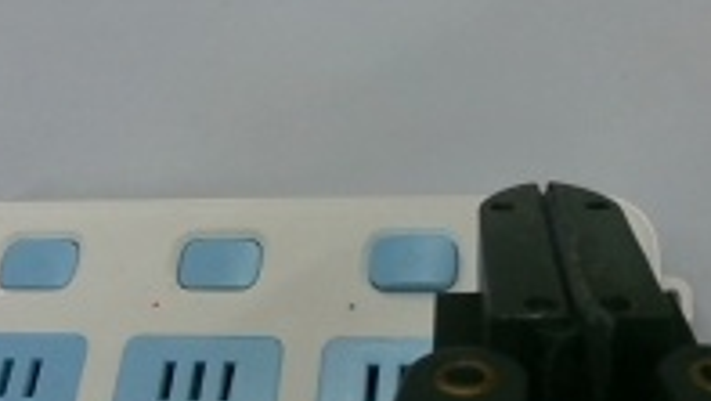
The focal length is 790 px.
What distance separates the point at x=106, y=240 from the camera?
(A) 184 mm
(B) 106 mm
Answer:
A
What distance separates the white power strip at x=167, y=377 from the camera?
(A) 246 mm
(B) 166 mm
Answer:
B
What distance separates the point at x=48, y=305 from the camera?
(A) 181 mm
(B) 342 mm
(C) 96 mm
(D) 646 mm
Answer:
A
What distance separates the point at x=507, y=45 from the camera?
(A) 418 mm
(B) 809 mm
(C) 216 mm
(D) 1565 mm
Answer:
C
What distance separates the point at x=669, y=77 from the camera?
(A) 376 mm
(B) 200 mm
Answer:
B
What distance separates the point at x=276, y=283 from the camera?
(A) 169 mm
(B) 283 mm
Answer:
A
Can you tell if the point at x=23, y=399 is more than 100 mm away from the camera?
(A) Yes
(B) No
Answer:
A
